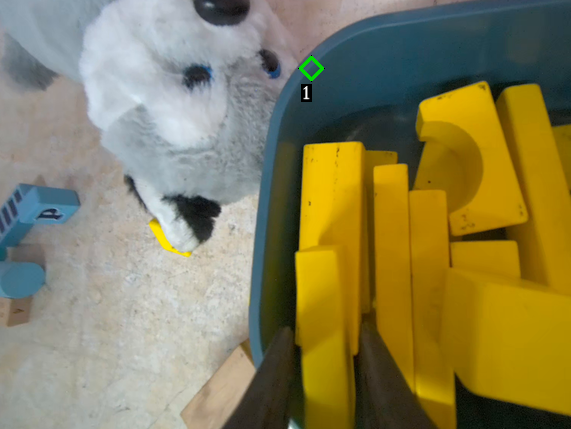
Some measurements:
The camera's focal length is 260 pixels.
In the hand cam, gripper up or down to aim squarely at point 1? up
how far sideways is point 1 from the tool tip 0.6 cm left
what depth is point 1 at 11.3 cm
